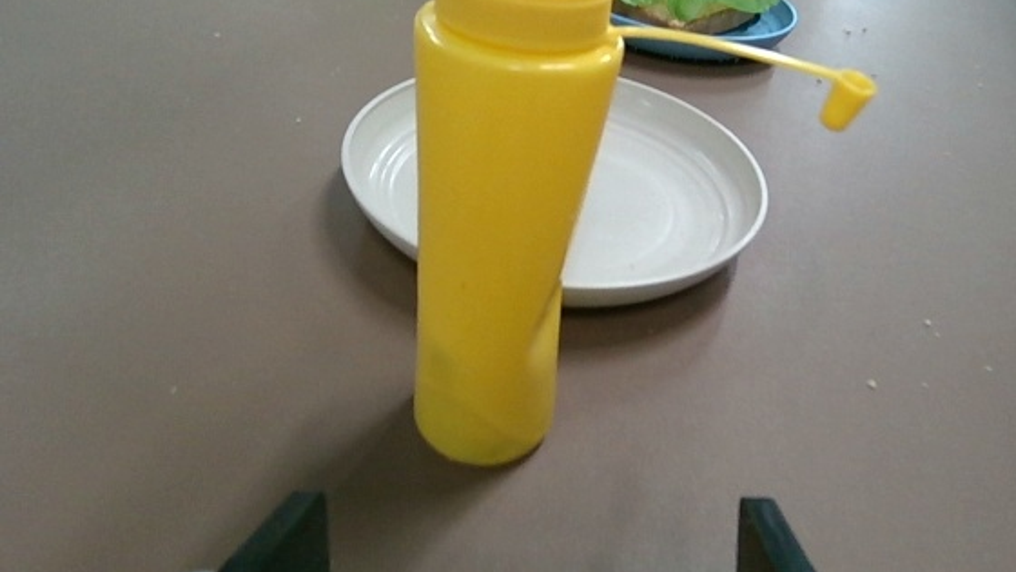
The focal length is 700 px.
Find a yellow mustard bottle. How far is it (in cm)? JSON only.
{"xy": [517, 48], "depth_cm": 13.7}
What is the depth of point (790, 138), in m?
0.443
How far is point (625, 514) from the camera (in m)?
0.215
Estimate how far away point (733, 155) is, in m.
0.362
